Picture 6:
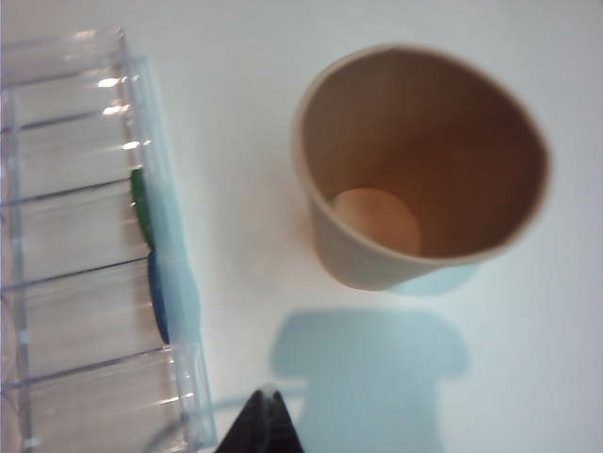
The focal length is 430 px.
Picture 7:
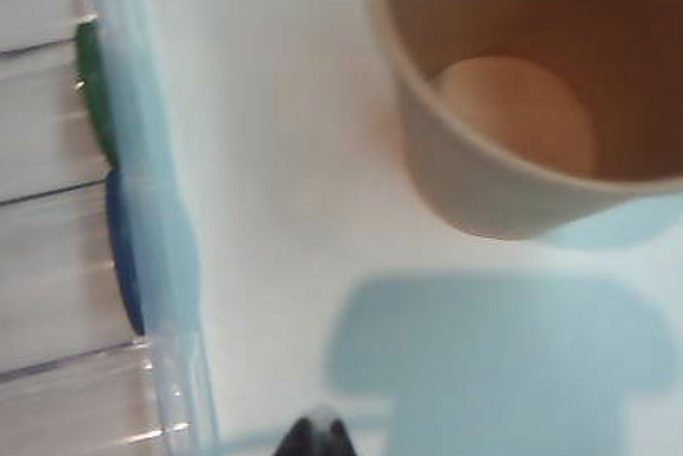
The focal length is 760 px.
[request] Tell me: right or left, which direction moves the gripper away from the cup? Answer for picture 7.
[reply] left
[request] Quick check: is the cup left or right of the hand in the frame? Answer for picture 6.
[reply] right
